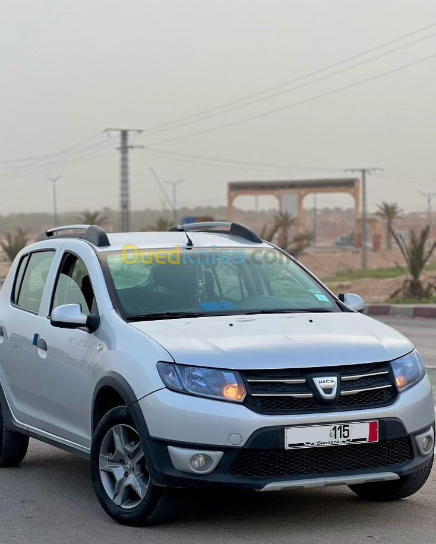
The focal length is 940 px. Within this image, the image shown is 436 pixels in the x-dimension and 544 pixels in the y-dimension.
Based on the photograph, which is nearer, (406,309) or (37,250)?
(37,250)

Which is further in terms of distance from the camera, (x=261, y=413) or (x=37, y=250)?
(x=37, y=250)

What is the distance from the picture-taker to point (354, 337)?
4.77m

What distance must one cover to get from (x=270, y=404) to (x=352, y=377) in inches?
16.9

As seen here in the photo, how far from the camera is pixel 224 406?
4.36 m

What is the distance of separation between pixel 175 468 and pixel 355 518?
1.06 meters

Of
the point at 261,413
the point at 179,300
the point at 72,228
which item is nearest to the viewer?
the point at 261,413

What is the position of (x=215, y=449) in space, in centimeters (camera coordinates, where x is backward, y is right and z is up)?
(-438, -1, -83)

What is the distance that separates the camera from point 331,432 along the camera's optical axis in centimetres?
441

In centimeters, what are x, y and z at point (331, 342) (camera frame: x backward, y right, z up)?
(-465, 56, -35)

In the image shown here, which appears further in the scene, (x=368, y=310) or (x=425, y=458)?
(x=368, y=310)

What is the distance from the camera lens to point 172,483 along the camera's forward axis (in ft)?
14.6

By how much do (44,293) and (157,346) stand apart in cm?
168

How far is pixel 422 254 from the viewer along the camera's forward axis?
22101 millimetres

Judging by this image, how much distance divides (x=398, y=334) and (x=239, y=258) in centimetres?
129

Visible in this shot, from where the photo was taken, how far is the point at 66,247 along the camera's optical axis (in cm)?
604

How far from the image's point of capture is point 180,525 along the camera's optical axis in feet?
15.5

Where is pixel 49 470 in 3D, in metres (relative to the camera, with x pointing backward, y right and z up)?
(-6.35, -1.14, -1.34)

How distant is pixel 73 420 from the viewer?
536 centimetres

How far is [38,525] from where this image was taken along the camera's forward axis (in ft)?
16.1

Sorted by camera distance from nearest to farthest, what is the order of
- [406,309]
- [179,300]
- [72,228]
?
[179,300]
[72,228]
[406,309]

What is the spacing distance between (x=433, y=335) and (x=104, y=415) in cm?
1178

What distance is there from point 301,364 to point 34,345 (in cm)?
209
